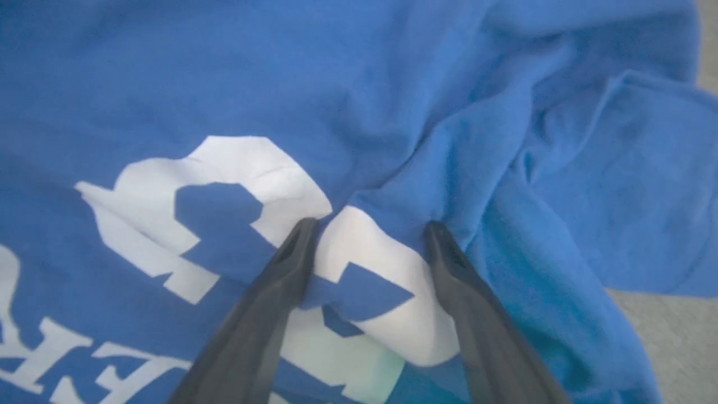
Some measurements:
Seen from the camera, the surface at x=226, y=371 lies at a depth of 2 inches.
